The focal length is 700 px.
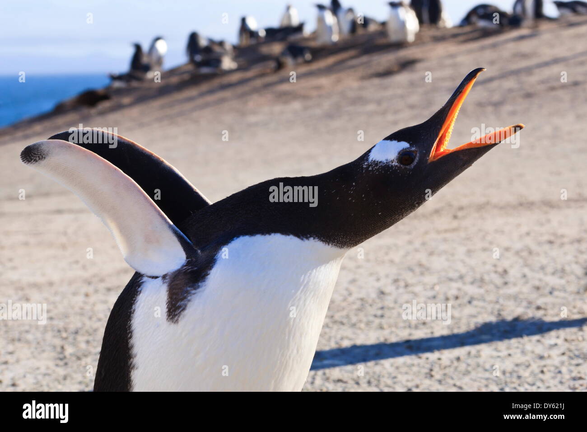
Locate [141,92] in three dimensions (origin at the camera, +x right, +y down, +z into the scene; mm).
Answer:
(-5311, -4317, 24344)

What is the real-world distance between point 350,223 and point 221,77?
73.2 ft

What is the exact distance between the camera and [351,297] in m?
5.82

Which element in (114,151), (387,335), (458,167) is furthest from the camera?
(387,335)

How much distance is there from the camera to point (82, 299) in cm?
614

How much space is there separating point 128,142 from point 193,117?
1698cm

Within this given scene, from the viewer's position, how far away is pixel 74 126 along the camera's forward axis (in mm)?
20672

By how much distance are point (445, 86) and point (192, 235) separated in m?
15.6

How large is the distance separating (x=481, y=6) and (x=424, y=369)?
28.6 meters

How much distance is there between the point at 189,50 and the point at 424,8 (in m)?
12.0

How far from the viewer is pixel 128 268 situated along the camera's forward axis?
7.14 metres

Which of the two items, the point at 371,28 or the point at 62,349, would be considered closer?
the point at 62,349

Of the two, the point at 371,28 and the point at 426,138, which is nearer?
the point at 426,138

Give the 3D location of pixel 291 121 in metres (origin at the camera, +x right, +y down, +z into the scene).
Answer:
(-0.05, -2.32, 17.19)

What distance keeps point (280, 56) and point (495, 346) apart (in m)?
20.5

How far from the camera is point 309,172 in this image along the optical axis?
39.0ft

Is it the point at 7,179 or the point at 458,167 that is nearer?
the point at 458,167

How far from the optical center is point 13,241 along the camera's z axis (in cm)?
868

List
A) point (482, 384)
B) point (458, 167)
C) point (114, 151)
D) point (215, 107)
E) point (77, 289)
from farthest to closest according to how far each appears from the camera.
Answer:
point (215, 107)
point (77, 289)
point (482, 384)
point (114, 151)
point (458, 167)

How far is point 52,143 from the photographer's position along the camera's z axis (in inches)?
85.7

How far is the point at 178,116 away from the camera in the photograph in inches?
771

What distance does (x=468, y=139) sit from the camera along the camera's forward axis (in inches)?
504

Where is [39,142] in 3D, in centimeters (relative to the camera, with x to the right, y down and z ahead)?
(-79, -23, 217)
